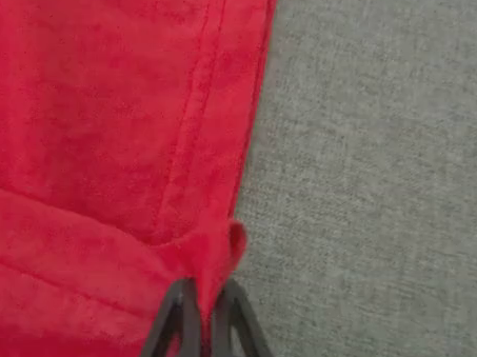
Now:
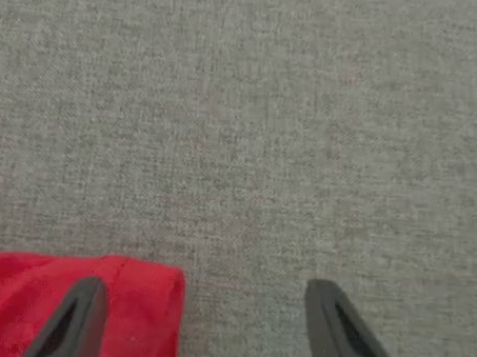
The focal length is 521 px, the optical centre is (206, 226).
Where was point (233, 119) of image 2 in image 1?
[382, 45]
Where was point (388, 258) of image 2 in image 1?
out of view
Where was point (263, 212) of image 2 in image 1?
[401, 124]
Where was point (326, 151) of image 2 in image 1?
[460, 89]
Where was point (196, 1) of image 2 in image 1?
out of view
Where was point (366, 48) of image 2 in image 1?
out of view
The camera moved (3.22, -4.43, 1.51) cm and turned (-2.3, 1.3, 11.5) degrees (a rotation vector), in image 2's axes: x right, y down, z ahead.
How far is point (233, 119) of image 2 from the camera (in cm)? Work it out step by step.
Same point in image 1: (382, 45)
Lens distortion: small
Without the rotation = (382, 45) rotated by (2.3, -1.3, -11.5) degrees = (330, -8)
Parallax in y = -8 − 119 = -127 px
Pixels from centre = -8 − 226 = -234 px
Depth = (focal length × move down − pixels from centre × move ahead) / parallax = (521 × (-4.43) − (-234) × 1.51) / (-127) = (-2308.03 − (-353.34)) / (-127) = -1954.69 / (-127) = 15.4 cm
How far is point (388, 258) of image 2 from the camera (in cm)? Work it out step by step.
Same point in image 1: out of view, so can't triangulate
Depth by eye ≈ 14.1 cm
